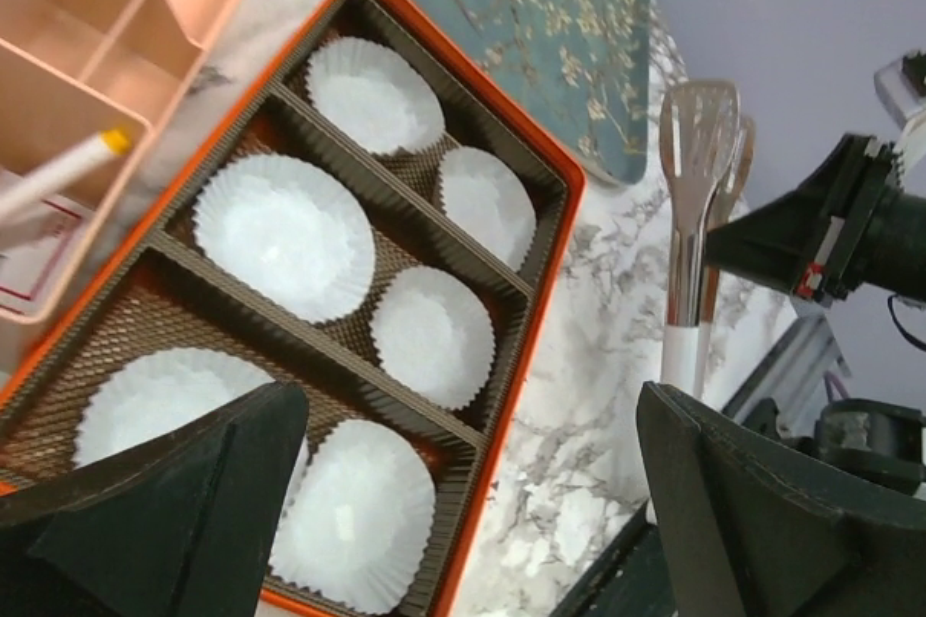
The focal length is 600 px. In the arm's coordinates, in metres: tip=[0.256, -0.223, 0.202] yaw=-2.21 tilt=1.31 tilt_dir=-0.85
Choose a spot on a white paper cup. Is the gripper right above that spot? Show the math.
White paper cup: pixel (355, 528)
Going straight down, the gripper lands at: (239, 469)
Gap right in the picture: about 0.063 m
Gap up in the picture: about -0.025 m
Picture right, in the arm's axes = (cos(yaw), sin(yaw)) = (cos(-2.21), sin(-2.21)) = (-0.597, -0.803)
Picture up, in the arm's axes = (-sin(yaw), cos(yaw)) = (0.803, -0.597)
Move = gap right * picture right + gap up * picture up = 0.063 * (-0.597, -0.803) + (-0.025) * (0.803, -0.597) = (-0.058, -0.036) m
New position = tip + move = (0.256, -0.223) + (-0.058, -0.036) = (0.198, -0.259) m
Distance to move = sqrt((-0.058)^2 + (-0.036)^2) = 0.068 m
Lined up (within 0.02 m)? 0.068 >= 0.02, so no
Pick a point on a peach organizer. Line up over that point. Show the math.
Peach organizer: pixel (69, 8)
Going straight down, the gripper lands at: (239, 469)
Gap right in the picture: about -0.109 m
Gap up in the picture: about 0.189 m
Picture right, in the arm's axes = (cos(yaw), sin(yaw)) = (cos(-2.21), sin(-2.21)) = (-0.597, -0.803)
Picture up, in the arm's axes = (-sin(yaw), cos(yaw)) = (0.803, -0.597)
Move = gap right * picture right + gap up * picture up = -0.109 * (-0.597, -0.803) + 0.189 * (0.803, -0.597) = (0.217, -0.025) m
New position = tip + move = (0.256, -0.223) + (0.217, -0.025) = (0.473, -0.248) m
Distance to move = sqrt(0.217^2 + (-0.025)^2) = 0.218 m
Already lined up (within 0.02 m)? 0.218 >= 0.02, so no
